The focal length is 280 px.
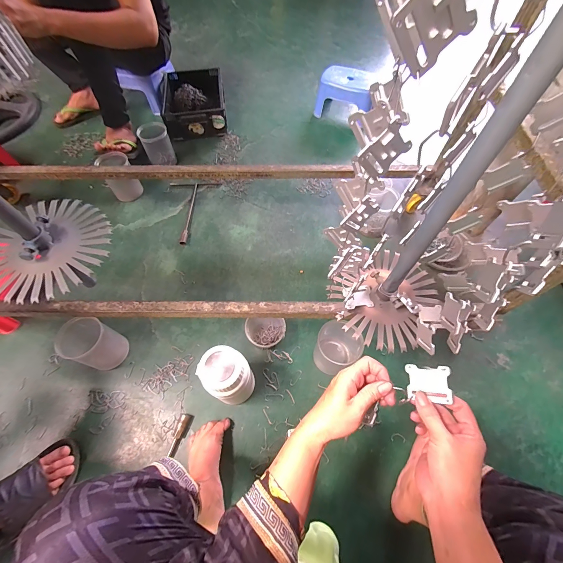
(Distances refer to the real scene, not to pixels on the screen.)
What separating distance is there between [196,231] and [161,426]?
592 mm

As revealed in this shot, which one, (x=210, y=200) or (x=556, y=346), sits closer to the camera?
(x=556, y=346)

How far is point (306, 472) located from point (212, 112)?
4.267ft

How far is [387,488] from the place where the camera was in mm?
609

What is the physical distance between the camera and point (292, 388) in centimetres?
70.6

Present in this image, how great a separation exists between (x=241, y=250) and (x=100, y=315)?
433mm

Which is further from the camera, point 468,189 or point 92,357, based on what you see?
point 92,357

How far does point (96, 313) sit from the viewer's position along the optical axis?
64.3cm

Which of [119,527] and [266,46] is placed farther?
[266,46]

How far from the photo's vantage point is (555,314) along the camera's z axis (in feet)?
2.596

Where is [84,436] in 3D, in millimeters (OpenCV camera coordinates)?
(-462, 362, 659)

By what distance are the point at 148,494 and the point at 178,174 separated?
833 millimetres

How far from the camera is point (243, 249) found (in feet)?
3.031

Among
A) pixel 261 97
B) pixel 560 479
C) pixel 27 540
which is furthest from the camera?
pixel 261 97

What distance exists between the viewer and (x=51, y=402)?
0.701 meters

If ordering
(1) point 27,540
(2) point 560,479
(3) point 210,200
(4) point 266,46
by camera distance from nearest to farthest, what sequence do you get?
(1) point 27,540
(2) point 560,479
(3) point 210,200
(4) point 266,46

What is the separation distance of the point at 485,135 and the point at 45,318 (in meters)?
1.038

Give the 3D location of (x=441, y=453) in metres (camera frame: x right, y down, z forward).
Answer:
(0.167, 0.180, 0.295)

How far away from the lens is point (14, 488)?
0.554 m

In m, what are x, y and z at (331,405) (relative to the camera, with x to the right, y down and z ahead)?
(0.061, 0.150, 0.340)

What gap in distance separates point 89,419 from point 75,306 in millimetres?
278

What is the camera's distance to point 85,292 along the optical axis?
82.7cm

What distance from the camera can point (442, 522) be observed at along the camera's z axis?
27.5 cm
